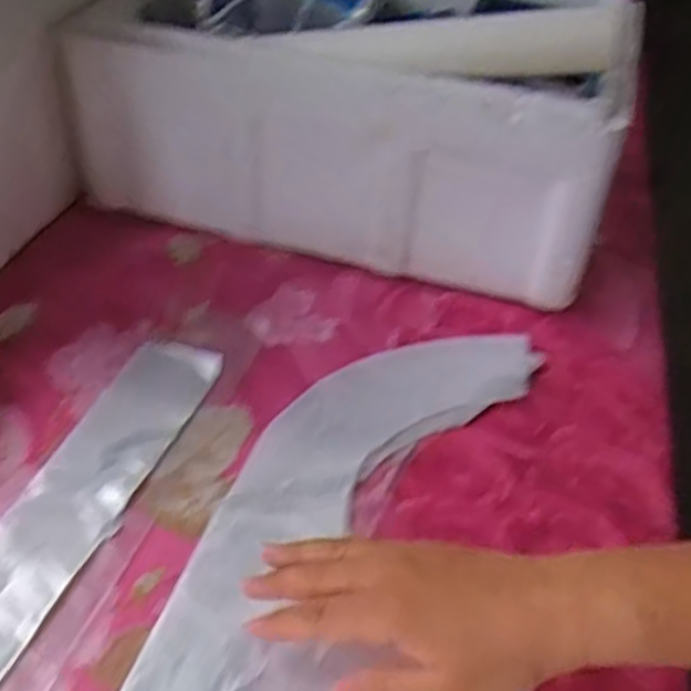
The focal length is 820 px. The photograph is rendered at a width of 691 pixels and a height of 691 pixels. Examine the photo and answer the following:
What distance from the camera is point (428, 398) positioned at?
52.7 centimetres

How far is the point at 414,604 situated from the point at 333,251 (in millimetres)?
328

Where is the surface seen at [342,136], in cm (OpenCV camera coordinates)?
(-0.2, -14.0, 55.1)

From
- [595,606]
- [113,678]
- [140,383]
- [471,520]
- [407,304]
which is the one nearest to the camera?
[595,606]

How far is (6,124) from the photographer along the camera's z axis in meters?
0.553

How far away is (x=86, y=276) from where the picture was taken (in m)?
0.598

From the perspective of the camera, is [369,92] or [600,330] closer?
[369,92]

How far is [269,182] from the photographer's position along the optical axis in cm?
59.3

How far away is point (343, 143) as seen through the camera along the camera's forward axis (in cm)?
55.4

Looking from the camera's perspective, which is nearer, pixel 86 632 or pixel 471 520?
pixel 86 632

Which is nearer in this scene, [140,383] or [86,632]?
[86,632]

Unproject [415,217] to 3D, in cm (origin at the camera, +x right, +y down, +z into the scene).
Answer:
(4.9, -9.0, 57.8)

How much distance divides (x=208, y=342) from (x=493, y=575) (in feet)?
0.881

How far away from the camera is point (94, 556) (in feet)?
1.442

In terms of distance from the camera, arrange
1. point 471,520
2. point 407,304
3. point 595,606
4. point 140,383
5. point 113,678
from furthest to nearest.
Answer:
point 407,304 > point 140,383 > point 471,520 > point 113,678 > point 595,606

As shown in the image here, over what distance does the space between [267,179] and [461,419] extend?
0.222 m

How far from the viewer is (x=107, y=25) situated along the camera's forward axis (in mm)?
578

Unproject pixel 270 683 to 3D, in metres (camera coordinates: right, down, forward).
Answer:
(-0.036, 0.162, 0.394)

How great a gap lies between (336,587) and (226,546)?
91mm

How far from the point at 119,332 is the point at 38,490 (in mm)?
139

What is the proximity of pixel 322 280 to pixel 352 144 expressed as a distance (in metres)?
0.107

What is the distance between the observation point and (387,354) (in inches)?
21.75

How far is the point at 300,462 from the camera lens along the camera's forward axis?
484 mm
